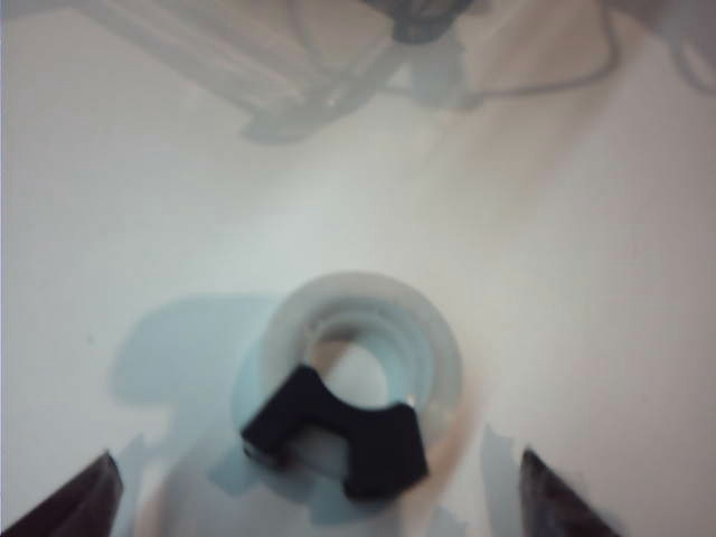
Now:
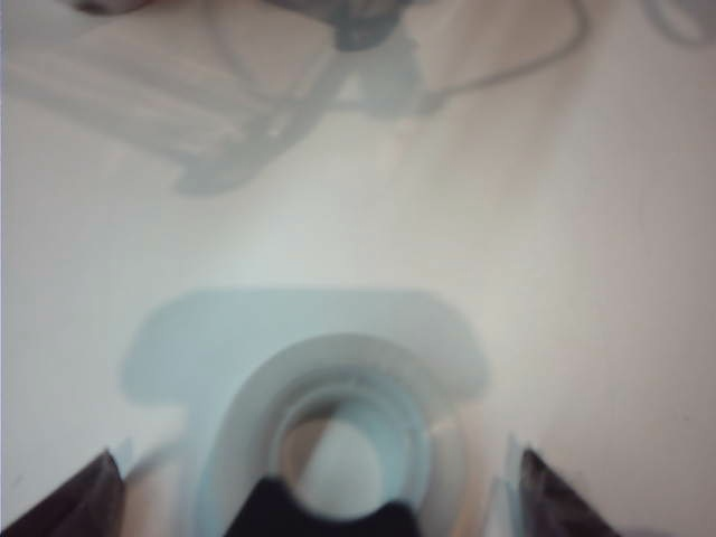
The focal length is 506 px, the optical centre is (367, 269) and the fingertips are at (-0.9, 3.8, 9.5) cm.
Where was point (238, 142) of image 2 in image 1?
[300, 105]
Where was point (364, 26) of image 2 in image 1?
[420, 23]
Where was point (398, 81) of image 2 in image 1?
[444, 77]
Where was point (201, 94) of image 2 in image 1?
[273, 58]
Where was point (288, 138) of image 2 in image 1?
[342, 108]
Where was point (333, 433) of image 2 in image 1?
[352, 353]
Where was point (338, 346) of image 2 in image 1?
[367, 282]
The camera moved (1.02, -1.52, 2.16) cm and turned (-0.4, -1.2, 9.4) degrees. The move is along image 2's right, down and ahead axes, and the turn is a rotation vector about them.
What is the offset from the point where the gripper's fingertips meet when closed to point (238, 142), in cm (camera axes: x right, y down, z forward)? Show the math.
In image 1: (300, 105)
Lens distortion: small
With the camera's turn undone = (300, 105) rotated by (0.4, 1.2, -9.4) degrees = (284, 114)
Parallax in x = 284 - 238 = 46 px
Pixels from centre = 284 - 367 = -83 px
Depth = (focal length * move right - pixels from centre * move ahead) / parallax = (506 * 1.02 - (-83) * 2.16) / 46 = (516.12 - (-179.28)) / 46 = 695.4 / 46 = 15.1 cm
Right of the camera = (x - centre x) * depth / focal length = (238 - 367) * 15.1 / 506 = -3.8 cm
Down from the camera = (y - centre y) * depth / focal length = (142 - 269) * 15.1 / 506 = -3.8 cm
From the fingertips = (right, down, depth) - fingertips = (-3.8, -3.8, 15.1) - (-0.9, 3.8, 9.5) = (-2.9, -7.6, 5.6) cm
Between the fingers? no
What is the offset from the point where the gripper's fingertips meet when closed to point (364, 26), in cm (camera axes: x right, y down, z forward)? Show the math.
In image 1: (420, 23)
Lens distortion: small
With the camera's turn undone = (420, 23) rotated by (0.4, 1.2, -9.4) degrees = (389, 12)
Parallax in x = 389 - 364 = 25 px
Pixels from centre = 389 - 367 = 22 px
Depth = (focal length * move right - pixels from centre * move ahead) / parallax = (506 * 1.02 - 22 * 2.16) / 25 = (516.12 - 47.52) / 25 = 468.6 / 25 = 18.7 cm
Right of the camera = (x - centre x) * depth / focal length = (364 - 367) * 18.7 / 506 = -0.1 cm
Down from the camera = (y - centre y) * depth / focal length = (26 - 269) * 18.7 / 506 = -9.0 cm
From the fingertips = (right, down, depth) - fingertips = (-0.1, -9.0, 18.7) - (-0.9, 3.8, 9.5) = (0.8, -12.8, 9.2) cm
Between the fingers? no
